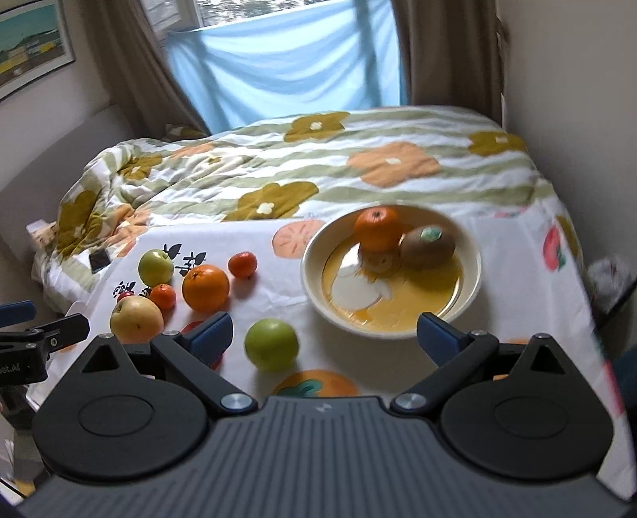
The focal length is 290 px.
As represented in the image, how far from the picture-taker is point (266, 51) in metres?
1.357

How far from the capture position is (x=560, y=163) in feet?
2.544

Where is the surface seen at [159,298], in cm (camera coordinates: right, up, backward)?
(-21.4, -7.1, -34.5)

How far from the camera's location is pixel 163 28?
1226mm

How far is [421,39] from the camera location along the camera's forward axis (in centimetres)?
107.7

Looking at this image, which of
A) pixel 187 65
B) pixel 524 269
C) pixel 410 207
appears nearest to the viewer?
pixel 524 269

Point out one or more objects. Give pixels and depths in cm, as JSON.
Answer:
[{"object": "white printed cloth", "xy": [278, 297], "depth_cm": 34.6}, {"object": "brown kiwi", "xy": [428, 246], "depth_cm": 31.0}, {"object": "round cream ceramic bowl", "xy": [473, 274], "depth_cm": 28.2}, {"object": "green apple", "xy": [272, 350], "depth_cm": 25.0}, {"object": "small mandarin", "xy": [243, 263], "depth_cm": 36.5}, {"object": "yellow pear-like apple", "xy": [136, 318], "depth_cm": 28.8}]

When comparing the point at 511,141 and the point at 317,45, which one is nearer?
the point at 511,141

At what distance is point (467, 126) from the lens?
39.62 inches

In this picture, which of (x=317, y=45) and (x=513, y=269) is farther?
(x=317, y=45)

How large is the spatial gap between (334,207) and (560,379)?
71.6 cm

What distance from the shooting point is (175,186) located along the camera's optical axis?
1.083 m

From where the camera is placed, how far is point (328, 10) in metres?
1.179

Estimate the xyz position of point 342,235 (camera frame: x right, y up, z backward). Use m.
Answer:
(0.027, 0.012, -0.382)

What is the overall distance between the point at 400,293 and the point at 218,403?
0.911ft

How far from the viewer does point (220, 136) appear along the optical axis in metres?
1.365

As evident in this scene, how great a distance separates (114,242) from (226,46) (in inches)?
47.88

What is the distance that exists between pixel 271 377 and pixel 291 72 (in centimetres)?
158.7
